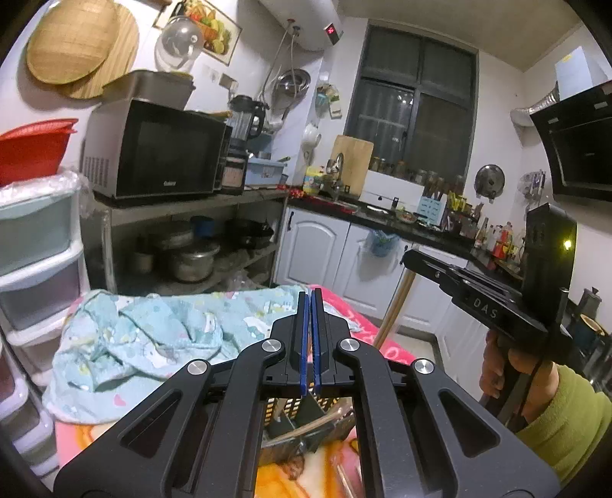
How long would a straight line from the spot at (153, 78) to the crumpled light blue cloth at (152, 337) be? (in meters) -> ~0.620 m
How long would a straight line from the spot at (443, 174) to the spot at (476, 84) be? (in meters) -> ~1.042 m
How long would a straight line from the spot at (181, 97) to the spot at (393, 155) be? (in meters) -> ~1.791 m
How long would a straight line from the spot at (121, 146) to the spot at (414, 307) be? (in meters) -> ~1.699 m
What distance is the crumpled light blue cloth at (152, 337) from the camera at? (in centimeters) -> ~36.1 cm
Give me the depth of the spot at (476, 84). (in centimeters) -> ~136.6 cm
